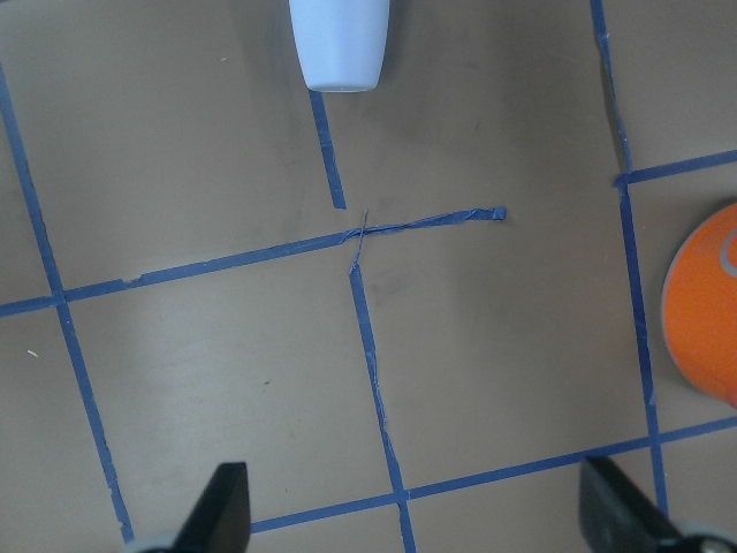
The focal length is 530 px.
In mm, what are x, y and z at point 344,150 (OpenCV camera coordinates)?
(-25, -102, 442)

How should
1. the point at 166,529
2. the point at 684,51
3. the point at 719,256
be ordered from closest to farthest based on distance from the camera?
the point at 719,256, the point at 684,51, the point at 166,529

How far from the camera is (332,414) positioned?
472 mm

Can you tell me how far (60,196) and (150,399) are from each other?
0.18 m

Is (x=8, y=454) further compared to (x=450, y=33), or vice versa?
(x=8, y=454)

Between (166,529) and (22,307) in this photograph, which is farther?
(166,529)

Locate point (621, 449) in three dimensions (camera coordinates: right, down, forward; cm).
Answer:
(22.7, 16.3, 49.0)

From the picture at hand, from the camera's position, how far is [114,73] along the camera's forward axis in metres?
0.42

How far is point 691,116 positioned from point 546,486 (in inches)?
13.82

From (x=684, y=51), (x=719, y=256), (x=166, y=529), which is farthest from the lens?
(x=166, y=529)

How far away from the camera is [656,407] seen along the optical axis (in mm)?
487

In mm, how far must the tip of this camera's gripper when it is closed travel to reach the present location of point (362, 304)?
303

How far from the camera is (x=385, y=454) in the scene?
1.575ft

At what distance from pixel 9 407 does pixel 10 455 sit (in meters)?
0.04

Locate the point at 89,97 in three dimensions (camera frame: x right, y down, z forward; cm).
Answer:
(-22.9, -14.1, 42.5)

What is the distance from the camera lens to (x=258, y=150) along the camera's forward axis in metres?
0.44

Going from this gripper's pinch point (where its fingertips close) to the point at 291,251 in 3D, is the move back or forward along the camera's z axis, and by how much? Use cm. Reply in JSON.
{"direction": "forward", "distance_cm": 29.1}

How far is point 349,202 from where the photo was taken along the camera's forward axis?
44.8 cm

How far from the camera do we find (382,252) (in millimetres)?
455

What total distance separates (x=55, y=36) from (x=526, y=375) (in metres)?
0.48

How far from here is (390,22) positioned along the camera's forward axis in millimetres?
431

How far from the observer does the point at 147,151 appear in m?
0.43

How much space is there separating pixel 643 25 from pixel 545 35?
8.3cm

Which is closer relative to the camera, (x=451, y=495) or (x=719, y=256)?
(x=719, y=256)

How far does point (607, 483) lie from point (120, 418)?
1.450 ft

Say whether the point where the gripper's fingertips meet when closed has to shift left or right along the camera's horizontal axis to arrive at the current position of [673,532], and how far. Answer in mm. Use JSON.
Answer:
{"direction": "right", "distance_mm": 52}

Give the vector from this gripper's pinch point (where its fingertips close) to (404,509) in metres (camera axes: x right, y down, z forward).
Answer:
(0.016, 0.157, 0.328)
